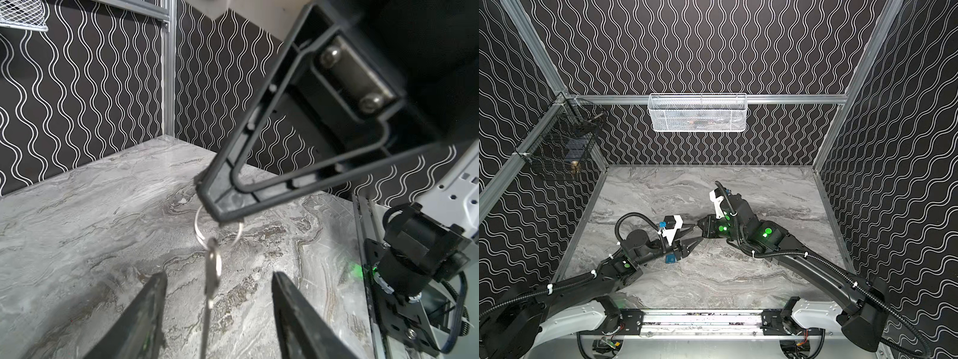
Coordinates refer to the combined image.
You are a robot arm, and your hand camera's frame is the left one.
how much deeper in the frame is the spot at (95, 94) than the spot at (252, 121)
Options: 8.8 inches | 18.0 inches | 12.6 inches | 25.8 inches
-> 18.0 inches
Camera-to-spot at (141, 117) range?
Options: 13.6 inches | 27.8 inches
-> 27.8 inches
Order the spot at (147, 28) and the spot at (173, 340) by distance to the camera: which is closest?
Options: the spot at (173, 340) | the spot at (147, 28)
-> the spot at (173, 340)
